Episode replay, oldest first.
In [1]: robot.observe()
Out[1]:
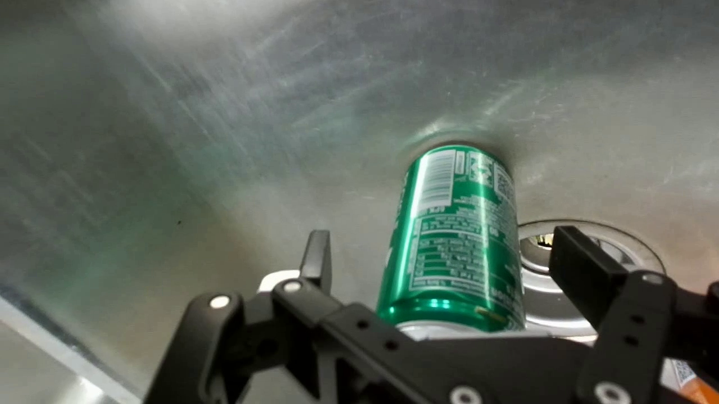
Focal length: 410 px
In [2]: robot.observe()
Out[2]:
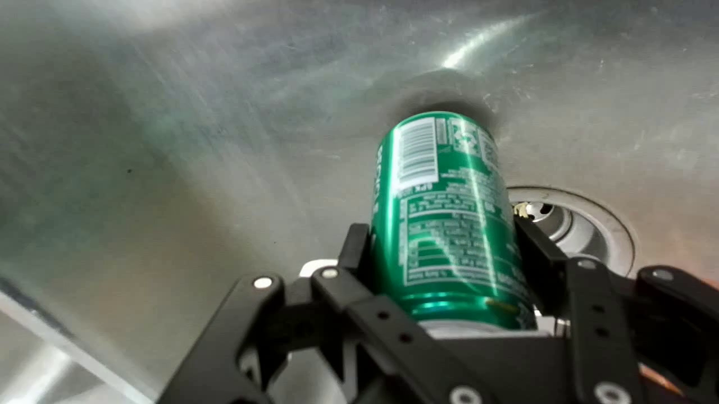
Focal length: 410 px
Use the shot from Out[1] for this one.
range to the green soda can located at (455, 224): 0.158 m.
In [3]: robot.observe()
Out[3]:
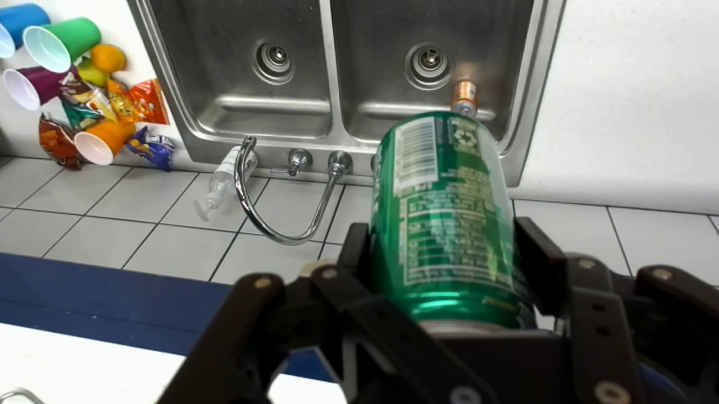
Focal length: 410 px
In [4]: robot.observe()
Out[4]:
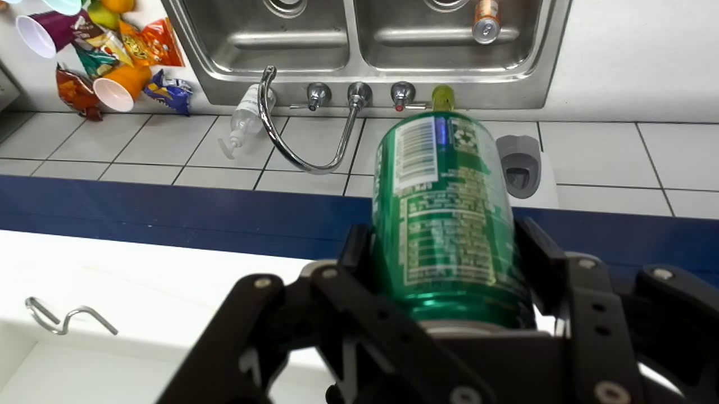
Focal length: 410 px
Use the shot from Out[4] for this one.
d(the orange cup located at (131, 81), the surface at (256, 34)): 0.317 m.
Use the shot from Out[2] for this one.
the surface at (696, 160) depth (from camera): 0.174 m.
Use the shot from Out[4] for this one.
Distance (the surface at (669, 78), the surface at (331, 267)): 0.954 m.
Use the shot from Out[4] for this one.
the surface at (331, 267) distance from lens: 0.125 m.
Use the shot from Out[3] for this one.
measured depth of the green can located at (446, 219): 0.136 m.
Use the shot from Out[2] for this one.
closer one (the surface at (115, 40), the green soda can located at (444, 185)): The green soda can located at (444, 185).
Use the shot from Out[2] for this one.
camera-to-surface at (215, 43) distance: 0.197 m.
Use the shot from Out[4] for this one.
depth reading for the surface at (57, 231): 0.376 m.
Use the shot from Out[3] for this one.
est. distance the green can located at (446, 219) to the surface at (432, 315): 0.033 m.
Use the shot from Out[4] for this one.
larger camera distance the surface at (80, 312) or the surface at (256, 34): The surface at (256, 34).
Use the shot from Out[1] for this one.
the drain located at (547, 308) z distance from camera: 0.266 m.
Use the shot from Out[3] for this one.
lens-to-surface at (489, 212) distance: 0.142 m.
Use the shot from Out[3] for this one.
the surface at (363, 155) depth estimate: 0.949 m.
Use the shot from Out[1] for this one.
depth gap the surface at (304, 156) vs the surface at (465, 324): 0.088 m.
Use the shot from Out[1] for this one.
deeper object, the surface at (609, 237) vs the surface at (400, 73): The surface at (609, 237).
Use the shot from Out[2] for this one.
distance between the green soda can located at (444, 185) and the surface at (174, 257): 0.145 m.
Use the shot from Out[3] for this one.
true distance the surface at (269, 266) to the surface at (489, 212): 0.741 m.
